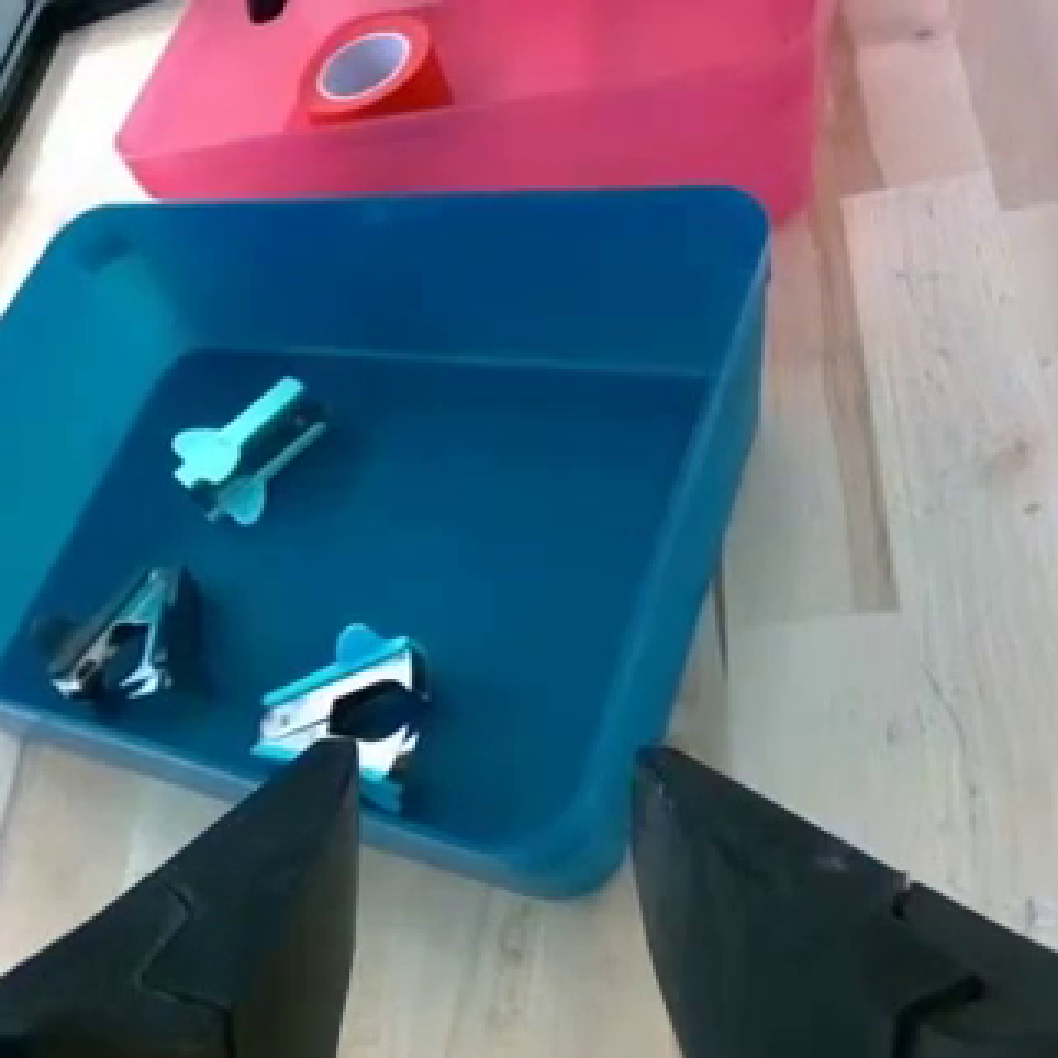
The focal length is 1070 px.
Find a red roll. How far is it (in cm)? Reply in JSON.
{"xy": [370, 77], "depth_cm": 44.6}
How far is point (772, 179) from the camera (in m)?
0.335
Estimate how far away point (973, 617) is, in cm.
26.5
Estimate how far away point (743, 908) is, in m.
0.078
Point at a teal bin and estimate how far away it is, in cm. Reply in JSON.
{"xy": [515, 331], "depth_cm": 34.6}
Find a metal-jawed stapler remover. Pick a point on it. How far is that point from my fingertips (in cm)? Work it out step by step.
Where the fingertips would meet: pixel (496, 790), depth ≈ 11.0 cm
Metal-jawed stapler remover: pixel (232, 456), depth ≈ 35.3 cm
Forward = object depth − fingertip depth = 35.3 − 11.0 = 24.3 cm
Right of the fingertips ≈ -6.5 cm
Down from the fingertips ≈ -6.8 cm
Distance = √(forward² + right² + down²) = √(24.3² + (-6.5)² + (-6.8)²) = 26.1 cm
